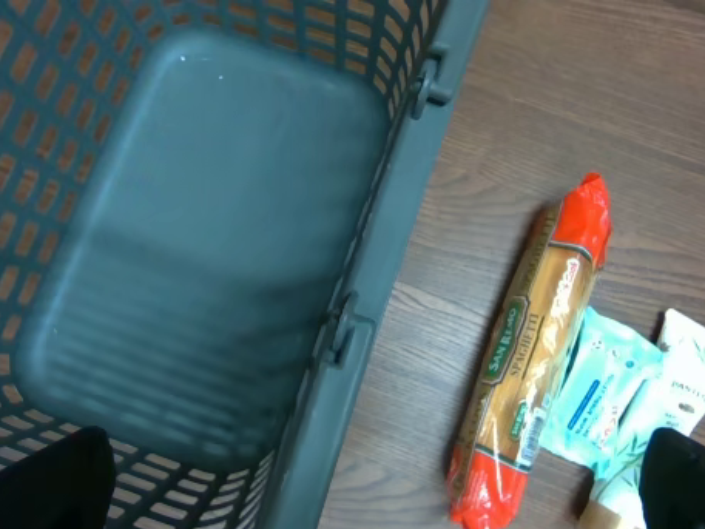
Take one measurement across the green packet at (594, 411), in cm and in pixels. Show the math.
Physical span ~ 12.4 cm
Edges: (574, 462), (628, 327)
Apparent span = sqrt((628 - 574)**2 + (462 - 327)**2) = 145 px
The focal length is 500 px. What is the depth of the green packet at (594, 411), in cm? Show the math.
Depth = focal length * physical span / apparent span = 500 * 12.4 / 145 = 42.8 cm
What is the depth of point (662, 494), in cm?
8.7
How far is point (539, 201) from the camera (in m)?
0.48
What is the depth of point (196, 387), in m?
0.41
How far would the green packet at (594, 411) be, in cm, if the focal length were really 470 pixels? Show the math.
Depth = focal length * physical span / apparent span = 470 * 12.4 / 145 = 40.2 cm
